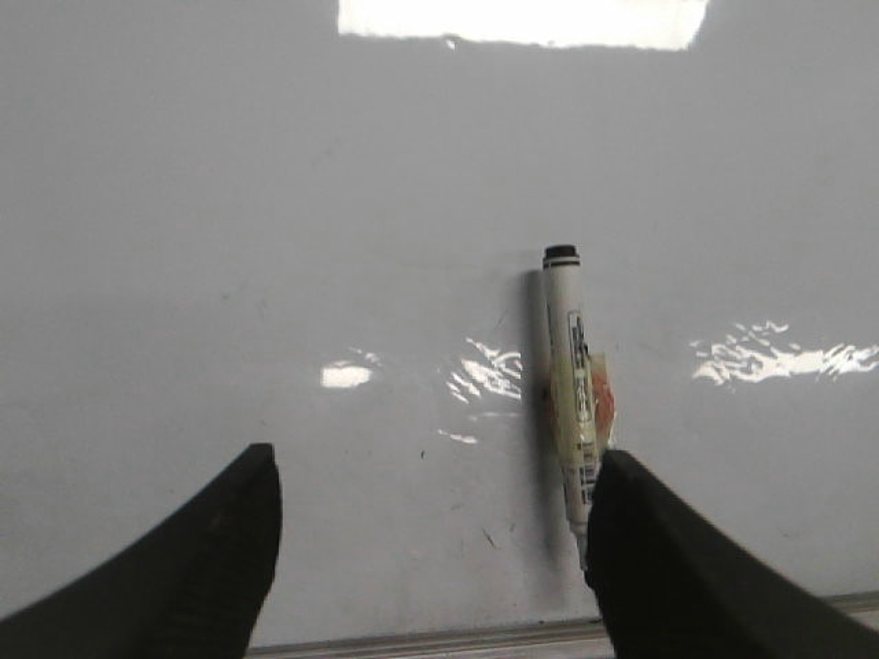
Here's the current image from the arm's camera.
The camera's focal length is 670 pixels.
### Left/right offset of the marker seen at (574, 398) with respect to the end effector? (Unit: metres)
0.056 meters to the right

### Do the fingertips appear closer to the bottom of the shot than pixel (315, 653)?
no

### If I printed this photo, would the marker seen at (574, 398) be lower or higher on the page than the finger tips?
higher

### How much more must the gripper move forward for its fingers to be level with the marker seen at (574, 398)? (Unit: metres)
0.140 meters

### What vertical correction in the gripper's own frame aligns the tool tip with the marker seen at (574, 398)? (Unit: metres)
0.058 meters down

